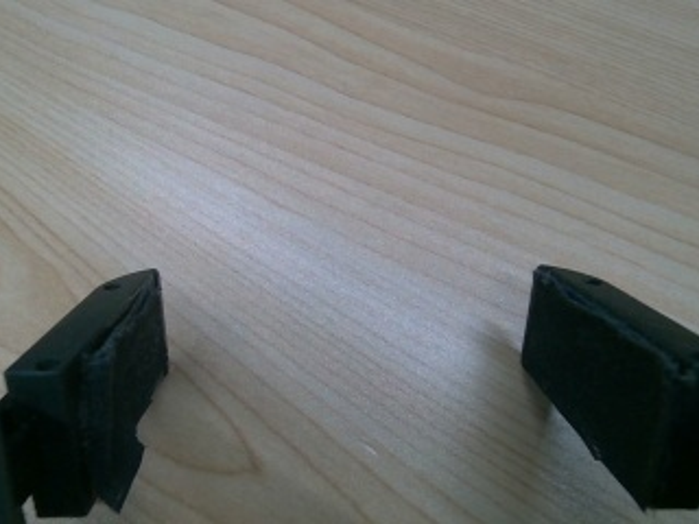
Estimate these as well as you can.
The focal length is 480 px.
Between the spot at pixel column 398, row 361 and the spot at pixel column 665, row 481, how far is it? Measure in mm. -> 50
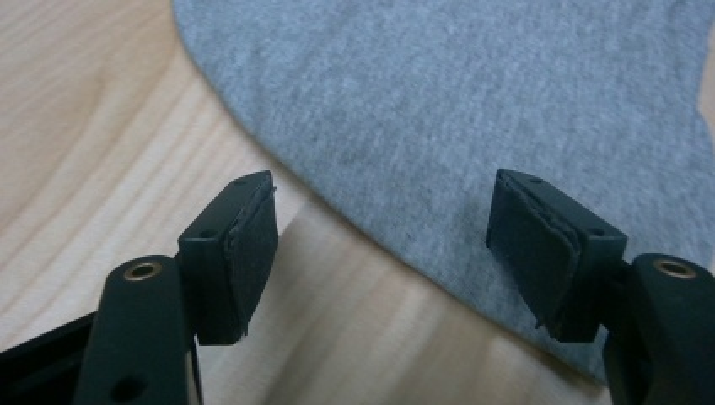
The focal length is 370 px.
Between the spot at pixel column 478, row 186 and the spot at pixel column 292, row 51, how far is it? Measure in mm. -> 85
